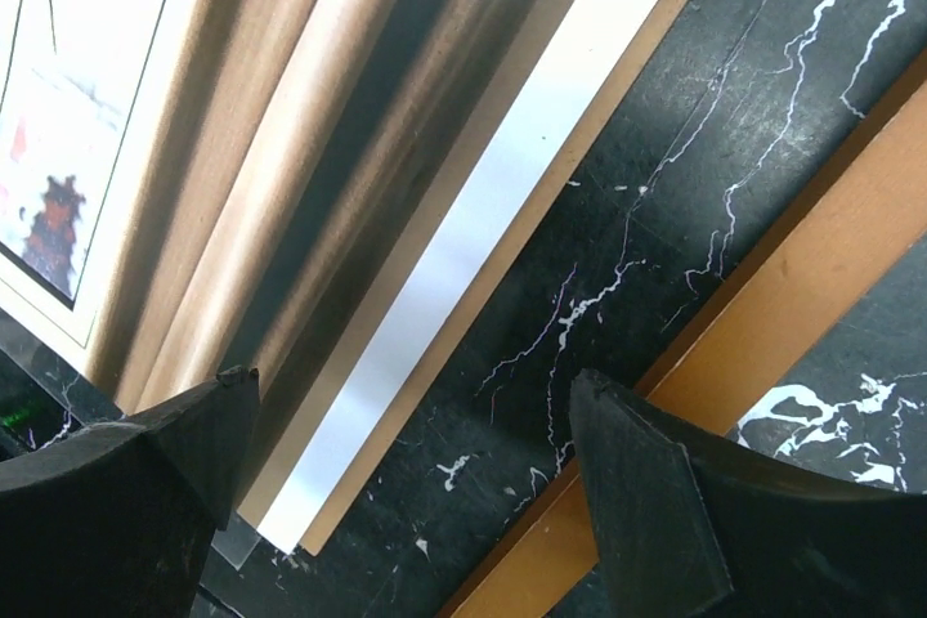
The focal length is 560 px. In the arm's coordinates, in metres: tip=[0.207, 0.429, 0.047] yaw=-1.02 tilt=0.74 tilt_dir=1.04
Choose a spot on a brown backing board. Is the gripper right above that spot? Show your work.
Brown backing board: pixel (901, 170)
Going straight down, the gripper lands at: (443, 354)
Offset right in the picture ≈ 0.104 m
Offset up in the picture ≈ 0.053 m
Picture right, in the arm's axes = (cos(yaw), sin(yaw)) = (cos(-1.02), sin(-1.02)) = (0.523, -0.852)
Picture up, in the arm's axes = (-sin(yaw), cos(yaw)) = (0.852, 0.523)
Move = offset right * picture right + offset up * picture up = 0.104 * (0.523, -0.852) + 0.053 * (0.852, 0.523) = (0.100, -0.061) m
New position = tip + move = (0.207, 0.429) + (0.100, -0.061) = (0.307, 0.368) m
Length of the move = sqrt(0.100^2 + (-0.061)^2) = 0.117 m
Lined up (within 0.02 m)? 0.117 >= 0.02, so no
